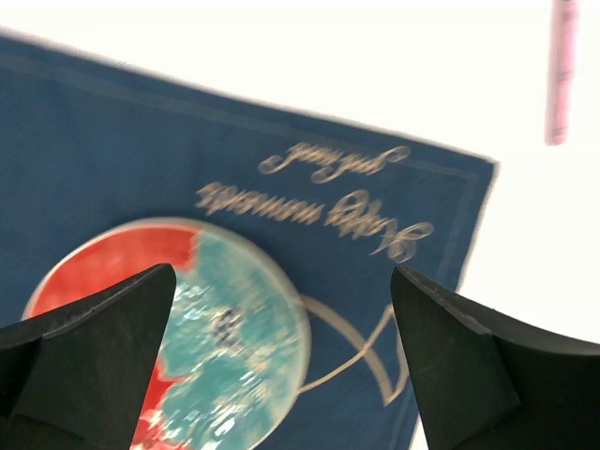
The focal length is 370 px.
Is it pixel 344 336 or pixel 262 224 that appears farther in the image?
pixel 344 336

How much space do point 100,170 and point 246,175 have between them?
0.360ft

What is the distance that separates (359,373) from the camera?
335 millimetres

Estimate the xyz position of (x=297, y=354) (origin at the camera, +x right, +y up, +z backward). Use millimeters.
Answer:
(1, -101, -299)

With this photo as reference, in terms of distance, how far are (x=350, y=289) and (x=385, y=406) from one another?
0.409 feet

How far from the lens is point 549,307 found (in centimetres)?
35.3

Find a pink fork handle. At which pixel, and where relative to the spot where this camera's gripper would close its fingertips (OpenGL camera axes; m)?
(562, 76), offset (0.235, 0.151, -0.163)

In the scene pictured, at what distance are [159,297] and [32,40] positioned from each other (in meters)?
0.24

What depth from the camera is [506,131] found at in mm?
315

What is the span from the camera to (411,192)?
1.021 feet

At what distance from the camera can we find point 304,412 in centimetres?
33.5

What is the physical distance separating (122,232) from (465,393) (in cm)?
24.6

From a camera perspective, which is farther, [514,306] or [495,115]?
[514,306]

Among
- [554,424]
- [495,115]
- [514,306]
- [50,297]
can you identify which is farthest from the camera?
[514,306]

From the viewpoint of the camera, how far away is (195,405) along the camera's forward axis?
1.017ft

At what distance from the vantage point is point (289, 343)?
299 mm

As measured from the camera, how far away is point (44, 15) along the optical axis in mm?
254

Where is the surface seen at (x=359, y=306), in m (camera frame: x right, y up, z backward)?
(0.056, -0.066, -0.323)

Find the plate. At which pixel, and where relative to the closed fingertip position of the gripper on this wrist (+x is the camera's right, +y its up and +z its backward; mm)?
(179, 328), offset (-90, -63, -148)

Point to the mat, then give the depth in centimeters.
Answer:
(142, 141), 27.6 centimeters
